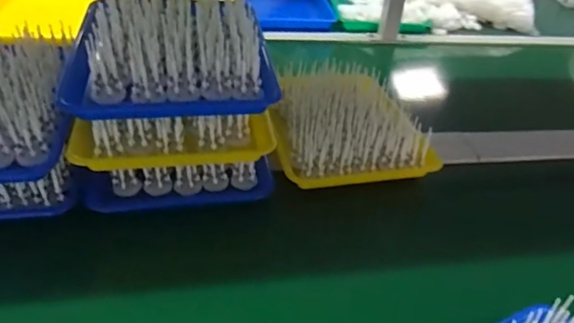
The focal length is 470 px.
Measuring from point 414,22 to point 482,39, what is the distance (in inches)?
7.93

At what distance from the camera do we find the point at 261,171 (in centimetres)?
69.0

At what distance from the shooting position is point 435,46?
1241 millimetres

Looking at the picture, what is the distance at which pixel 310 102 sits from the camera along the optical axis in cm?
77.8

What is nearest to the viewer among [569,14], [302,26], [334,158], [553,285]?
[553,285]

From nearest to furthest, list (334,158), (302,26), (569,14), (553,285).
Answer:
(553,285)
(334,158)
(302,26)
(569,14)

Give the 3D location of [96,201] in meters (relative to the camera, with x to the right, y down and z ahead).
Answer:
(-0.244, 0.052, 0.616)

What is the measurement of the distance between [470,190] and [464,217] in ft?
0.245

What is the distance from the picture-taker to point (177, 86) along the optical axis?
56.4 centimetres

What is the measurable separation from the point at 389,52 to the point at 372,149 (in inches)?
21.26

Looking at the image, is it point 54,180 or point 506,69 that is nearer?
point 54,180

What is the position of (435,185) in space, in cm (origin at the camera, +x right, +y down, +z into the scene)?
(41.4, 6.7, 128.8)

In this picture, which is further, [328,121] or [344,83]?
[344,83]

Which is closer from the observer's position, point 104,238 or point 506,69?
point 104,238

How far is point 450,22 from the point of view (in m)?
1.212

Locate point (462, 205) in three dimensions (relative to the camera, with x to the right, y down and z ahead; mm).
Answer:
(476, 121, 1252)

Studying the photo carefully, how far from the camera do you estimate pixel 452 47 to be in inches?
49.47

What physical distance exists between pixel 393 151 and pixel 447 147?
0.227m

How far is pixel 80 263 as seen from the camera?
707 mm

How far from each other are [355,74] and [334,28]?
1.227 ft

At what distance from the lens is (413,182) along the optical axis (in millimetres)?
753

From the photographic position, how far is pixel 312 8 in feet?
4.529

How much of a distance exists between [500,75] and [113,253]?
1.344 metres
